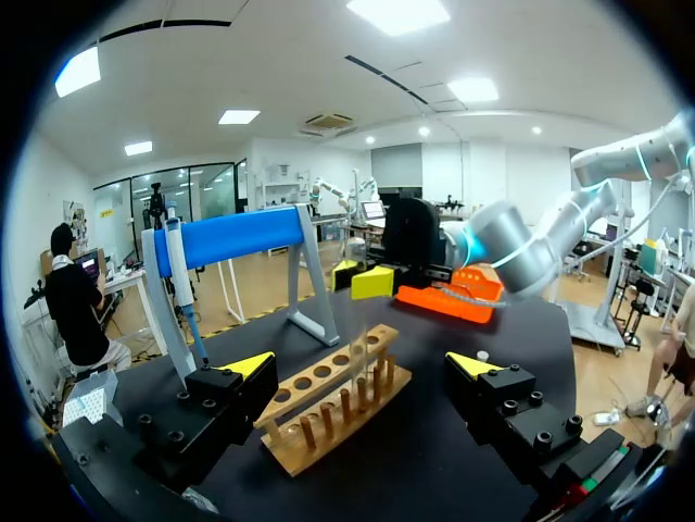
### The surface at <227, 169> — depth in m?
4.70

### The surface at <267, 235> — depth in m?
0.36

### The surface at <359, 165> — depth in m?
6.06

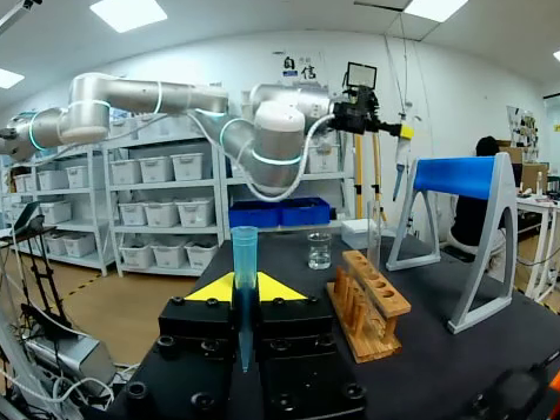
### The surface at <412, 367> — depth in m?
0.25

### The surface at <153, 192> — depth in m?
2.50

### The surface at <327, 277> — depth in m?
0.58

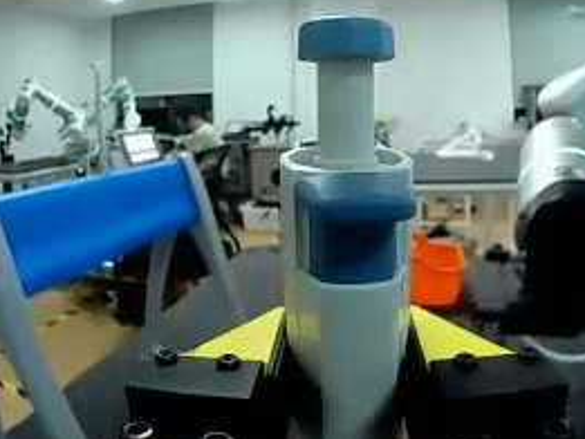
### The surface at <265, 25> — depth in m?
5.25

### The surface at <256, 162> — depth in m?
4.28

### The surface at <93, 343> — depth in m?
2.17

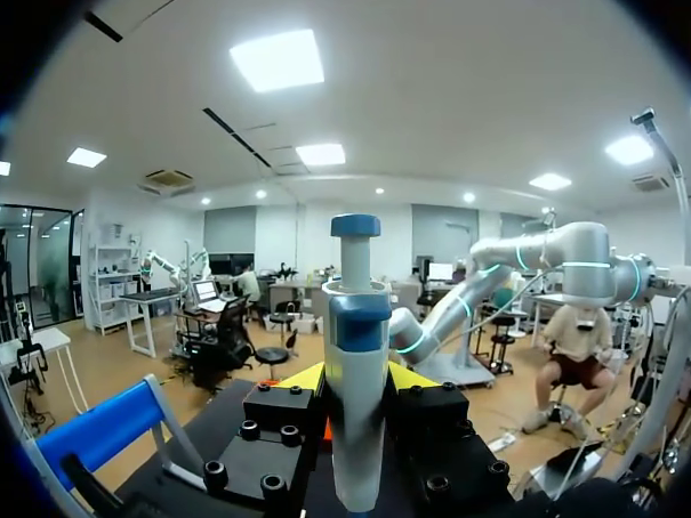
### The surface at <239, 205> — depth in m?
5.22

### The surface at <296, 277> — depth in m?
5.02

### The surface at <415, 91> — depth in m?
1.65

